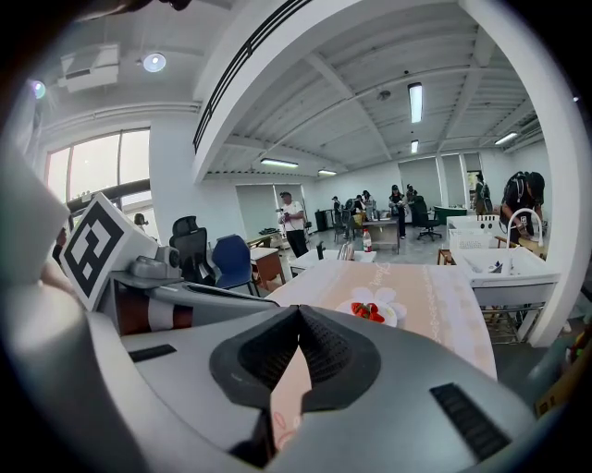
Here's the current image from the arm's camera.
Comparing how far the spot at (352, 157) and the spot at (214, 200) are from the camera, the farther is the spot at (352, 157).
A straight line from the spot at (352, 157) to the spot at (219, 177) would be 14.5 ft long.
Looking through the camera, the spot at (219, 177) is about 12.0 ft away.
The spot at (232, 231) has a depth from the camera of 13.2 ft.
The picture puts the spot at (333, 160) at a depth of 14.8 ft.
